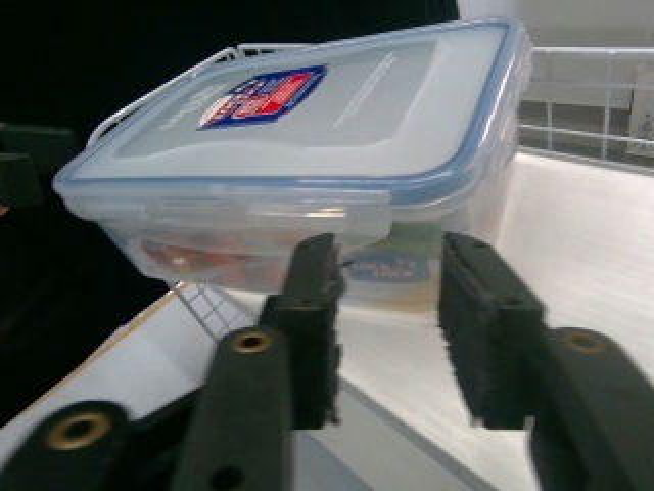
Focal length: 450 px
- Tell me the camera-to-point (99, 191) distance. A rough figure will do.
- About 19 cm.
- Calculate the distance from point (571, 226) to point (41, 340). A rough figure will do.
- About 132 cm.
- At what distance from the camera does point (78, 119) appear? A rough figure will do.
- About 111 cm.
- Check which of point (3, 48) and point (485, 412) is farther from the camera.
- Point (3, 48).
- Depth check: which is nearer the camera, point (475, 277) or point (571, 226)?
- Point (475, 277).
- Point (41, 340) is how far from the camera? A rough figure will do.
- About 117 cm.
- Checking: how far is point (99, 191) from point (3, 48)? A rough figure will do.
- About 108 cm.
